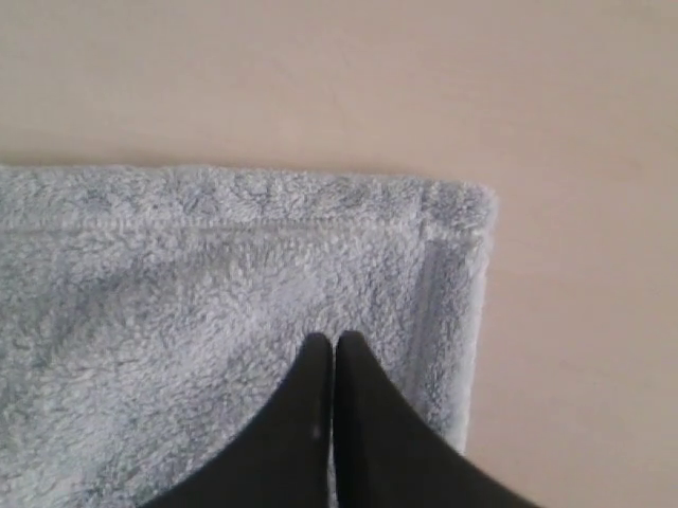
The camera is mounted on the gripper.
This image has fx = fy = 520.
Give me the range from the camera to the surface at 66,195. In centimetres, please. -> 17.6 cm
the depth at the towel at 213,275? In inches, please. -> 6.8 in
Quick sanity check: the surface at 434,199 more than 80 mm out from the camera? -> yes
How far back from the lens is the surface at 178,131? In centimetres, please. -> 17.9 cm
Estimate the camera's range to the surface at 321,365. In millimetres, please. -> 98 mm
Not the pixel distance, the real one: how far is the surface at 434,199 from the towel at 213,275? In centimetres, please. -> 7.8 cm
